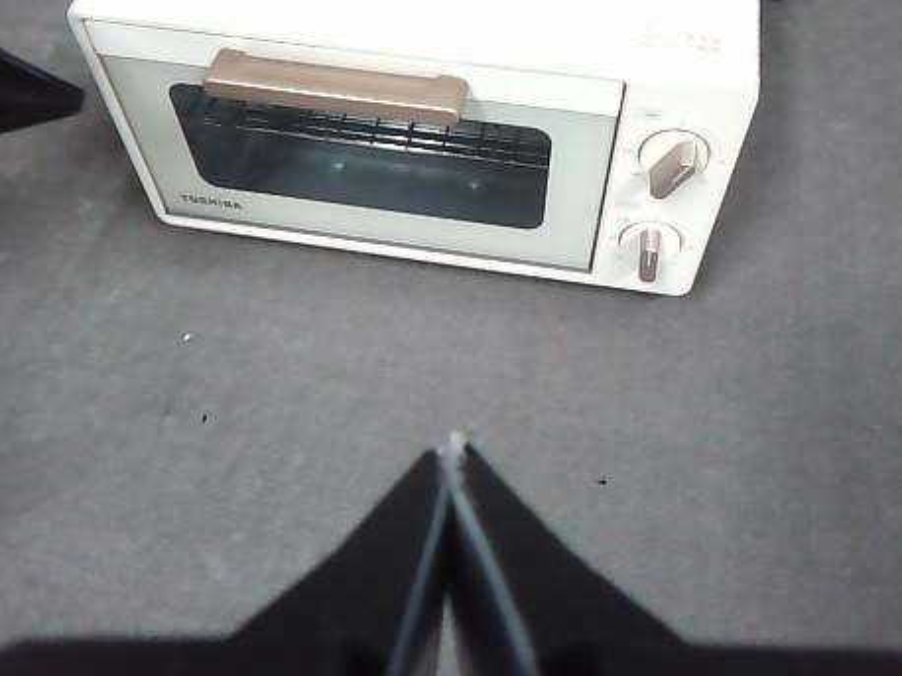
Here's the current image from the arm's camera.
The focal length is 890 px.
How far does the beige bar handle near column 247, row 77 sit from the gripper fingertips, in meters?
Answer:
0.363
